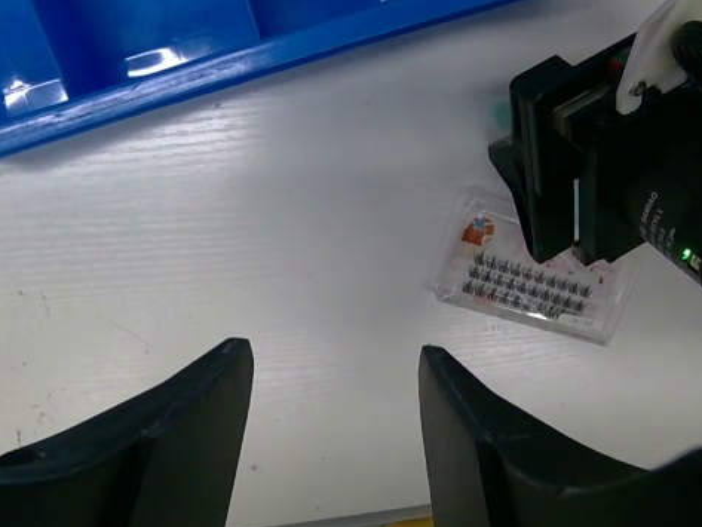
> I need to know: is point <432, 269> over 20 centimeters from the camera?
yep
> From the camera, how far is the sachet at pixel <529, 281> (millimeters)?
353 millimeters
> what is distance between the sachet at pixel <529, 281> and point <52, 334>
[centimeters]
27.8 centimeters
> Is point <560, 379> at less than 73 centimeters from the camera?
yep
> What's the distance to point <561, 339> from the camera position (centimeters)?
36.5 centimeters
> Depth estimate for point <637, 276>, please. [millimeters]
361 millimeters
